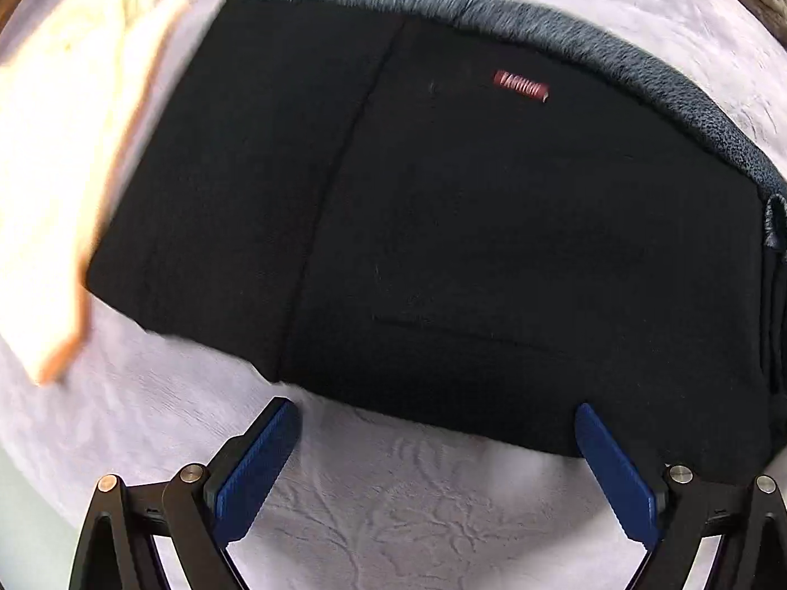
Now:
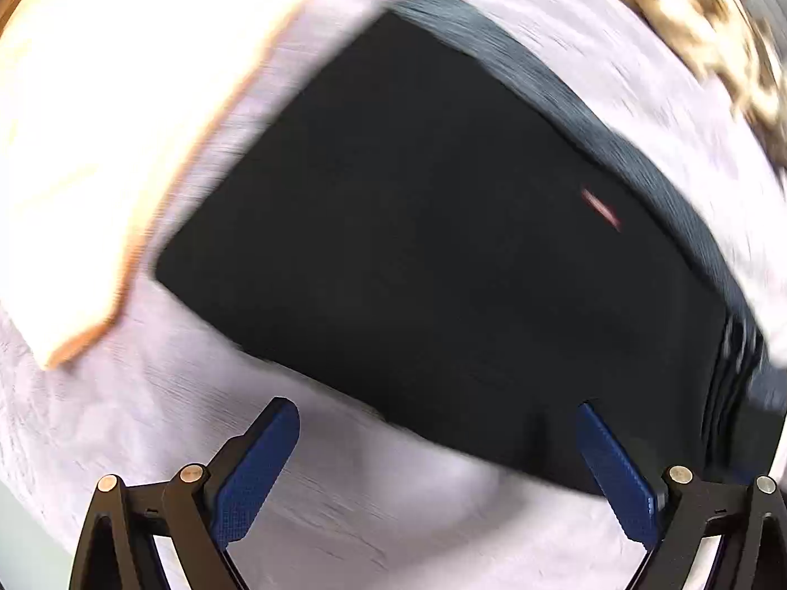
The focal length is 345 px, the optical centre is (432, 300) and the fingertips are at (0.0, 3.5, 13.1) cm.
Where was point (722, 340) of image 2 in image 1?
[762, 230]
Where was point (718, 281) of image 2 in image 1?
[734, 152]
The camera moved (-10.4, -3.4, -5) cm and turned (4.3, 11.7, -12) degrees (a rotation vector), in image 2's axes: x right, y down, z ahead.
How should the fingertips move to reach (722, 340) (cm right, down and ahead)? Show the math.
Match in image 1: (762, 230)
Lens distortion: too large to triangulate
Depth ~ 21.3 cm
Right of the camera ~ 24.5 cm
Down from the camera ~ 3.4 cm
Offset = (right, down, depth) - fingertips = (24.5, 3.4, 21.3) - (0.0, 3.5, 13.1) = (24.5, -0.1, 8.2) cm
If I closed now, would that point be between the fingertips? no
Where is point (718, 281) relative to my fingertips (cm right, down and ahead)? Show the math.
Match in image 1: (734, 152)
Lens distortion: too large to triangulate
Depth ~ 21.8 cm
Right of the camera ~ 24.3 cm
Down from the camera ~ -1.6 cm
Offset = (right, down, depth) - fingertips = (24.3, -1.6, 21.8) - (0.0, 3.5, 13.1) = (24.3, -5.1, 8.7) cm
If I closed now, would that point be between the fingertips? no
